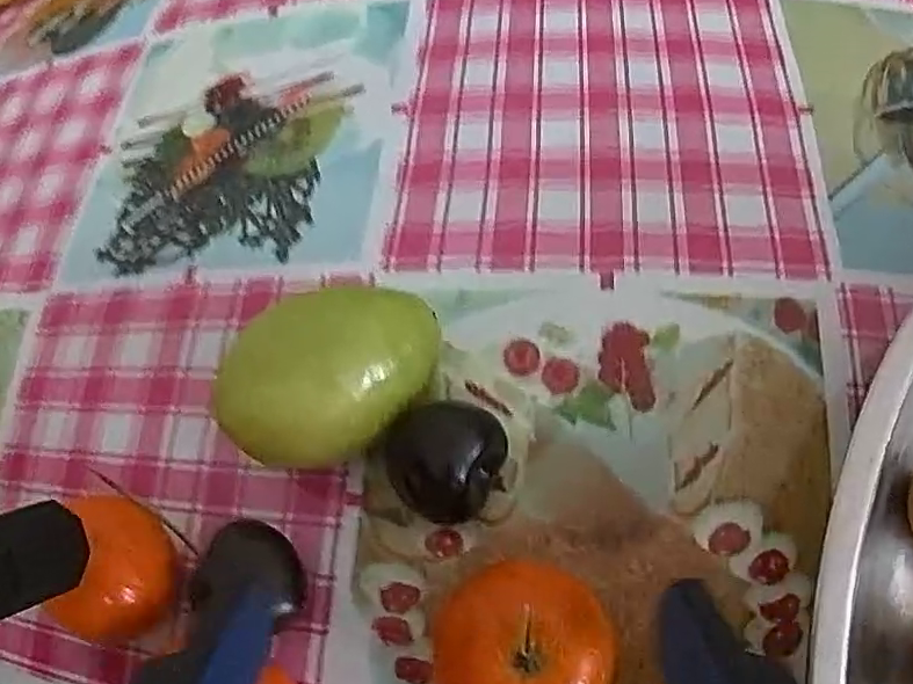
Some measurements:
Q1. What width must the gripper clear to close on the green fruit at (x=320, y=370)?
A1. about 5.0 cm

